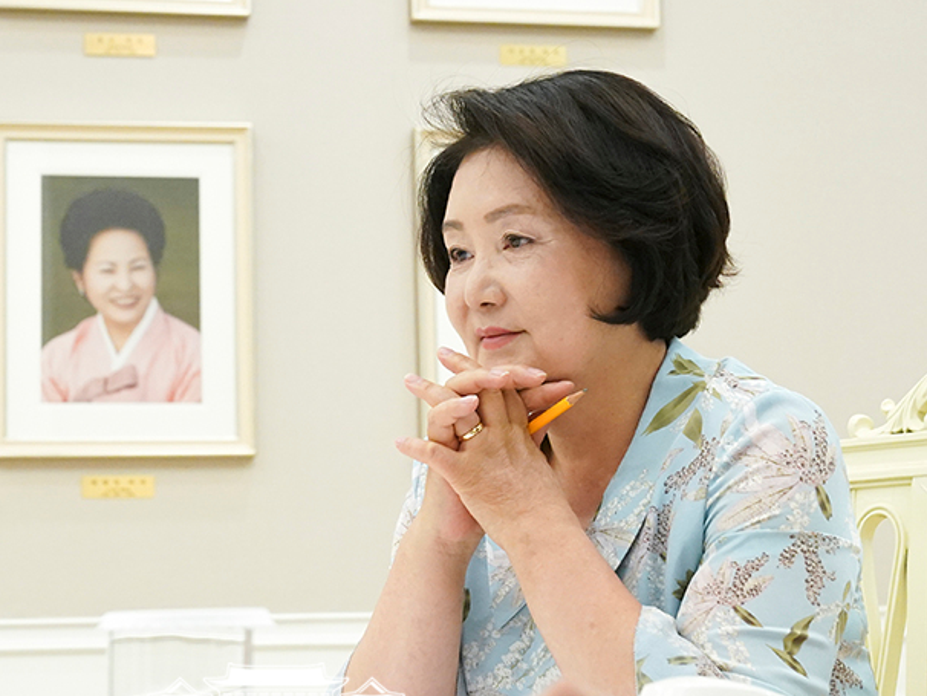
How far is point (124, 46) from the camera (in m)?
3.688
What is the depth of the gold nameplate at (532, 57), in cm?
383.0
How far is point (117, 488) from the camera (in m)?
3.547
